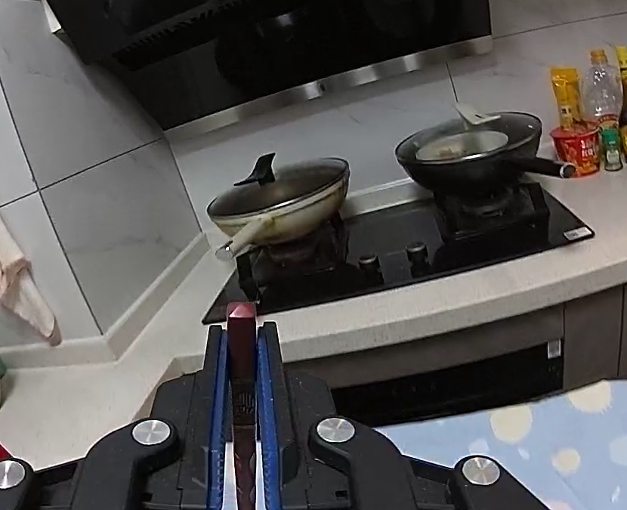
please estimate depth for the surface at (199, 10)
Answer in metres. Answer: 0.812 m
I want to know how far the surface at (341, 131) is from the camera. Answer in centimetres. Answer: 118.9 cm
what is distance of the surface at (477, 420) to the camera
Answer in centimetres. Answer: 52.1 cm
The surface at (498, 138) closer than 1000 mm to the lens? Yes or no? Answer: Yes
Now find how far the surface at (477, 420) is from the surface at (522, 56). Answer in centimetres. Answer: 94.5 cm
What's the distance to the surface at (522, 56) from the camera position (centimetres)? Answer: 105.2 cm
